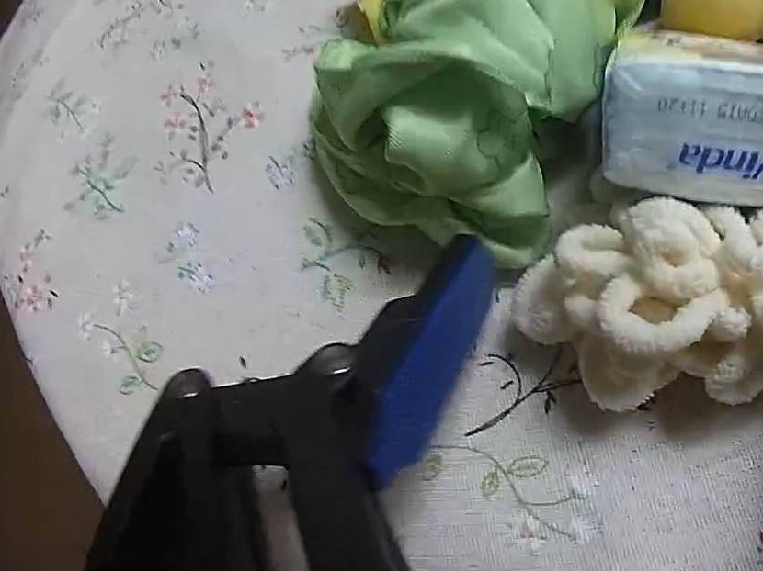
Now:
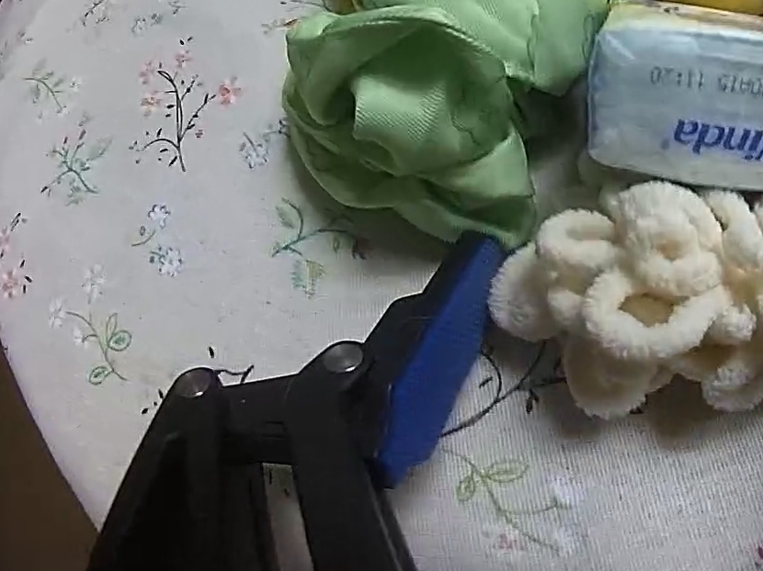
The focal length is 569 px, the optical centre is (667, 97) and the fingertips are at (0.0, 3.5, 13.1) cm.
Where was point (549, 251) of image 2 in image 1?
[566, 261]
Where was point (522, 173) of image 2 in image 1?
[539, 193]
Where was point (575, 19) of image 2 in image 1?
[587, 52]
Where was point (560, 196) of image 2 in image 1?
[573, 213]
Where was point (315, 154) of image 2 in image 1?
[345, 177]
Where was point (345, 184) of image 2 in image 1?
[374, 205]
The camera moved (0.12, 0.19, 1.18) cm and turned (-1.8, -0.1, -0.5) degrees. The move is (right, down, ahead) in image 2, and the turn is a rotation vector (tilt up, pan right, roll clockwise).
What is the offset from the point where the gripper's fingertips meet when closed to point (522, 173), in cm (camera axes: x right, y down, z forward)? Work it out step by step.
Same point in image 1: (539, 193)
Lens distortion: small
With the camera's turn undone = (539, 193) rotated by (1.8, 0.1, 0.5) degrees = (540, 174)
Parallax in x = 540 - 522 = 18 px
Pixels from centre = 540 - 667 = -127 px
Depth = (focal length · move right - pixels from centre · move ahead) / parallax = (569 · 0.12 - (-127) · 1.18) / 18 = (68.28 - (-149.86)) / 18 = 218.14 / 18 = 12.1 cm
Right of the camera = (x - centre x) · depth / focal length = (522 - 667) · 12.1 / 569 = -3.1 cm
Down from the camera = (y - centre y) · depth / focal length = (173 - 97) · 12.1 / 569 = 1.6 cm
Offset = (right, down, depth) - fingertips = (-3.1, 1.6, 12.1) - (0.0, 3.5, 13.1) = (-3.1, -1.9, -1.0) cm
Is that point where the fingertips would close? no
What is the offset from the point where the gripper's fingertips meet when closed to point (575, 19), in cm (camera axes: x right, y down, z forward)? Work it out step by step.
Same point in image 1: (587, 52)
Lens distortion: small
With the camera's turn undone = (587, 52) rotated by (1.8, 0.1, 0.5) degrees = (588, 33)
Parallax in y = 33 - 19 = 14 px
Pixels from centre = 33 - 97 = -64 px
Depth = (focal length · move down - pixels from centre · move ahead) / parallax = (569 · 0.19 - (-64) · 1.18) / 14 = (108.11 - (-75.52)) / 14 = 183.63 / 14 = 13.1 cm
Right of the camera = (x - centre x) · depth / focal length = (575 - 667) · 13.1 / 569 = -2.1 cm
Down from the camera = (y - centre y) · depth / focal length = (19 - 97) · 13.1 / 569 = -1.8 cm
Offset = (right, down, depth) - fingertips = (-2.1, -1.8, 13.1) - (0.0, 3.5, 13.1) = (-2.1, -5.3, 0.0) cm
Is that point where the fingertips would close? no
